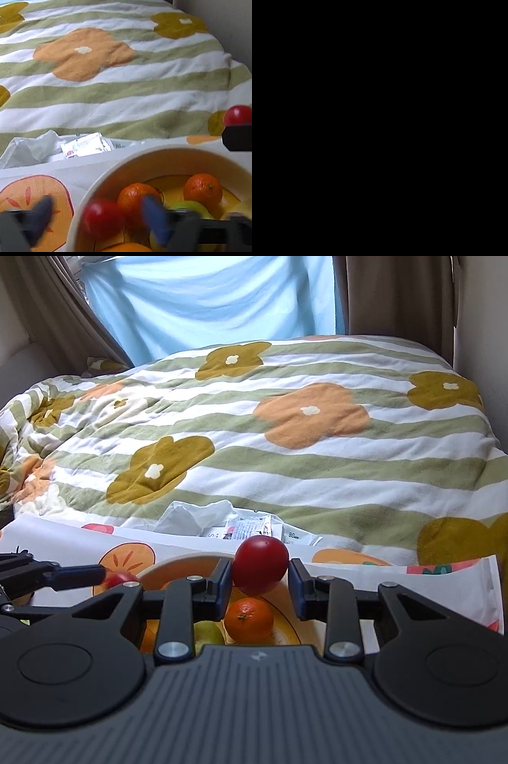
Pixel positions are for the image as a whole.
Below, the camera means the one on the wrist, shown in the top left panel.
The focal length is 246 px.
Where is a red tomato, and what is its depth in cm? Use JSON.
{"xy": [102, 218], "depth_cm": 17.8}
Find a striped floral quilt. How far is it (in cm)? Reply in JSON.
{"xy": [70, 74], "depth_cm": 61.5}
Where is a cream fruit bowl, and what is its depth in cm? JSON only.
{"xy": [172, 152], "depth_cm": 21.9}
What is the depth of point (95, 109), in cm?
55.0
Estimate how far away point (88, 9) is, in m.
0.838
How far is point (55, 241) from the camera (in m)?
0.202
